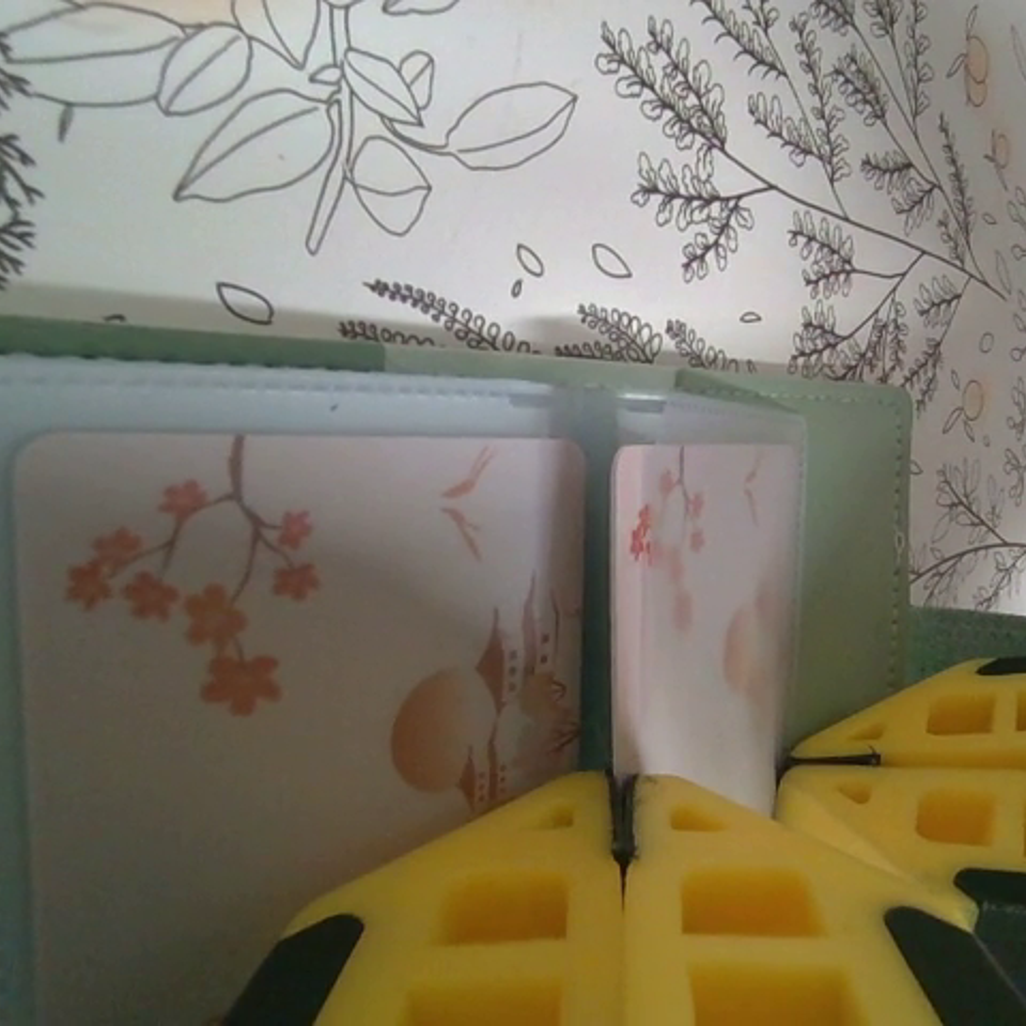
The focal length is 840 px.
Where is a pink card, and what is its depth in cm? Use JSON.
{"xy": [302, 646], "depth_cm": 7.3}
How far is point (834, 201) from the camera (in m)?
0.141
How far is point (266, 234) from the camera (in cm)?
8.0
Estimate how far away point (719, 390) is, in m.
0.124
